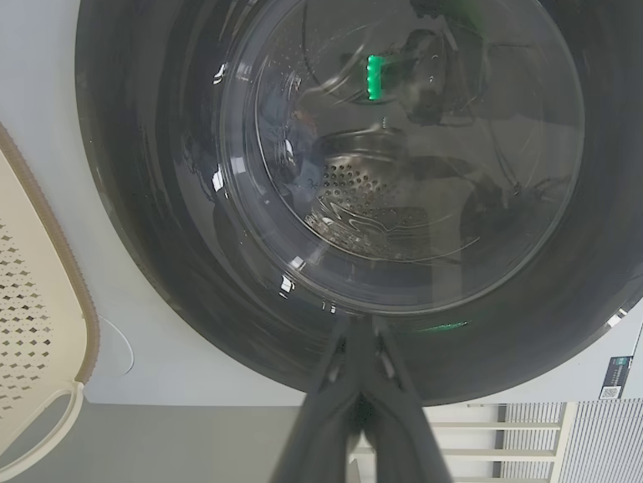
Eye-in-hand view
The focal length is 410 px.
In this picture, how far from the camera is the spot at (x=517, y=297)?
34 cm
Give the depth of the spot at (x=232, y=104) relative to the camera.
33 cm
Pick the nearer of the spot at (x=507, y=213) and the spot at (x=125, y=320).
the spot at (x=507, y=213)
